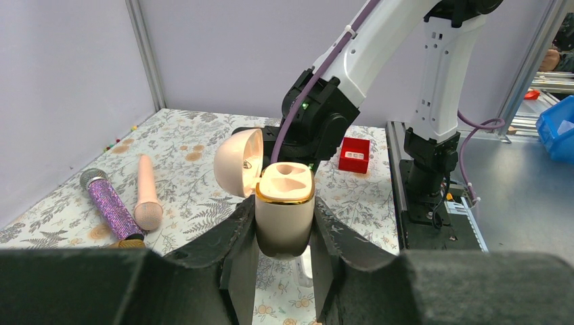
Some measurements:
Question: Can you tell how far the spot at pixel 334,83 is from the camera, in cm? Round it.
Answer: 32 cm or so.

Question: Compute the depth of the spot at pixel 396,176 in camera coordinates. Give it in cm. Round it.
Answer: I'd estimate 64 cm.

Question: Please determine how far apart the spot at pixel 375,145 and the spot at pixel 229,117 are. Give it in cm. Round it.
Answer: I'd say 44 cm.

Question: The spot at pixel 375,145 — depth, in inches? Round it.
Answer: The depth is 30 in.

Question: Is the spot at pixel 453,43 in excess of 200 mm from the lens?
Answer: Yes

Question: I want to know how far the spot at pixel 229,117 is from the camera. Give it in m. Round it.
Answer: Roughly 0.89 m from the viewpoint.

